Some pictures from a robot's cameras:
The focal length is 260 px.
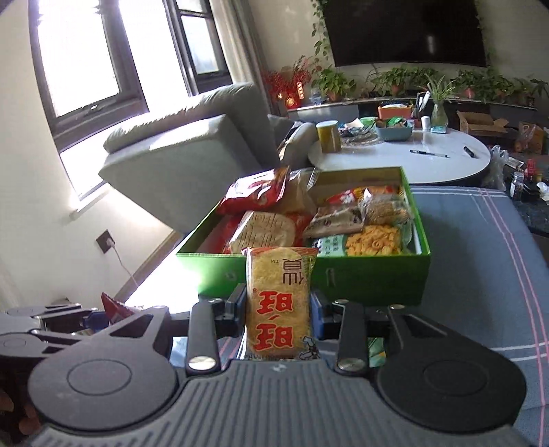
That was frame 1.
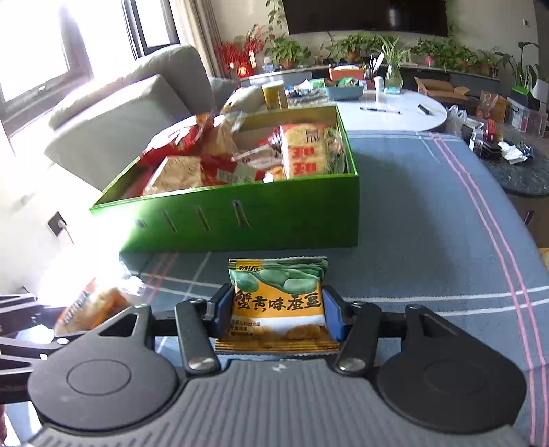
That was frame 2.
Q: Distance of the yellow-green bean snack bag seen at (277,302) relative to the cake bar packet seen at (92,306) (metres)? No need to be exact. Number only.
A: 0.13
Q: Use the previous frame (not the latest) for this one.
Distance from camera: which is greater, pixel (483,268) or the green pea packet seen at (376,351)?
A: pixel (483,268)
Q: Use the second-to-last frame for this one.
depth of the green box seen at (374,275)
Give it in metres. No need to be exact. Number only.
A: 0.21
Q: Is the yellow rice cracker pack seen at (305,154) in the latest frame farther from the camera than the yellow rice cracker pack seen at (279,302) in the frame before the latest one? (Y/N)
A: Y
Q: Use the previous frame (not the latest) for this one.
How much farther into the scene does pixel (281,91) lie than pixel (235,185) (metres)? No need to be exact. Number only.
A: 1.83
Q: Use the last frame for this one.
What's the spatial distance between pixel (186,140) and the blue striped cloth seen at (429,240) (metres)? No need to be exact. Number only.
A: 0.28
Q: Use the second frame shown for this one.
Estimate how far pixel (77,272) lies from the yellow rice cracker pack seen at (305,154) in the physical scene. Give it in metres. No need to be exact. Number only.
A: 0.32
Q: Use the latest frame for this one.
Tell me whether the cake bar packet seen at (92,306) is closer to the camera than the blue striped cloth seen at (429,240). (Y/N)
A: Y
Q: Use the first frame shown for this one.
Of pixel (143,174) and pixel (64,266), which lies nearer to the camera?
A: pixel (143,174)
